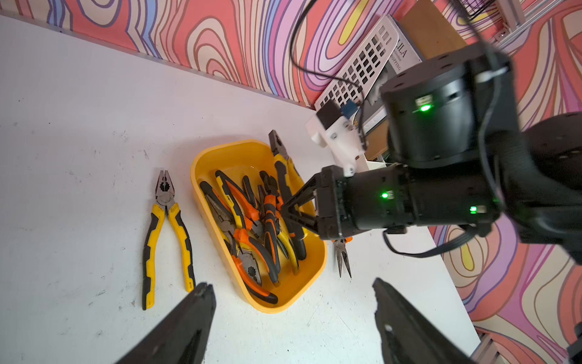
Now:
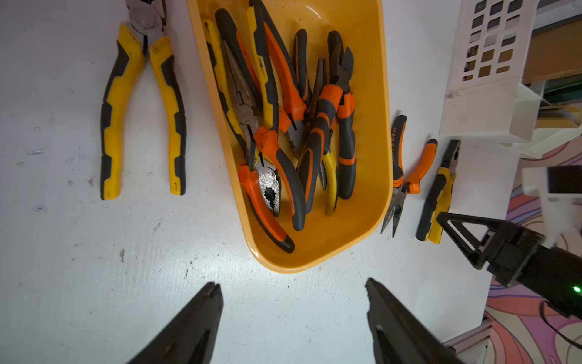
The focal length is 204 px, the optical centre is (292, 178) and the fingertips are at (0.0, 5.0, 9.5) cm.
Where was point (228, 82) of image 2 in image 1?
[212, 213]
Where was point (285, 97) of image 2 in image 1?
[246, 210]
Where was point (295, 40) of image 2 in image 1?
[242, 181]
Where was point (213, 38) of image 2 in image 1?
[200, 195]
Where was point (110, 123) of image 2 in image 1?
[149, 257]
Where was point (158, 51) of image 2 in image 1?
[173, 210]
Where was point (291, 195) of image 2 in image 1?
[265, 263]
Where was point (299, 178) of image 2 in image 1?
[266, 250]
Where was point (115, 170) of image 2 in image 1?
[152, 286]
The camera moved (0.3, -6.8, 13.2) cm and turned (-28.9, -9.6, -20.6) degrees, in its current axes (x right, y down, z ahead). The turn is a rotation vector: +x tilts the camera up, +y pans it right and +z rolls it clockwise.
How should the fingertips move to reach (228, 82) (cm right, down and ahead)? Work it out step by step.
Match in image 1: (212, 213)
Lens distortion: small
Corrected for the turn = (212, 213) rotated by (28.9, 9.6, 20.6) degrees = (257, 84)
Shift in x = 257 − 228 = 29 px
Pixels from centre = 257 − 292 = -35 px
Depth = (focal length × move right − pixels from centre × move ahead) / shift = (204 × 0.3 − (-35) × 13.2) / 29 = (61.2 − (-462)) / 29 = 523.2 / 29 = 18.0 cm
Right of the camera ≈ -5.7 cm
Down from the camera ≈ -8.0 cm
Offset = (right, down, depth) − fingertips = (-5.7, -8.0, 18.0) − (0.0, 5.0, 9.5) = (-5.7, -13.0, 8.5) cm
Between the fingers? no
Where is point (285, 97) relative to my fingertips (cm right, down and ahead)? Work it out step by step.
Match in image 1: (246, 210)
Lens distortion: small
Corrected for the turn = (246, 210) rotated by (28.9, 9.6, 20.6) degrees = (290, 93)
Shift in x = 290 − 285 = 5 px, too small to triangulate
Estimated depth ≈ 20.6 cm
Right of the camera ≈ -0.6 cm
Down from the camera ≈ -7.7 cm
Offset = (right, down, depth) − fingertips = (-0.6, -7.7, 20.6) − (0.0, 5.0, 9.5) = (-0.6, -12.7, 11.1) cm
Between the fingers? no
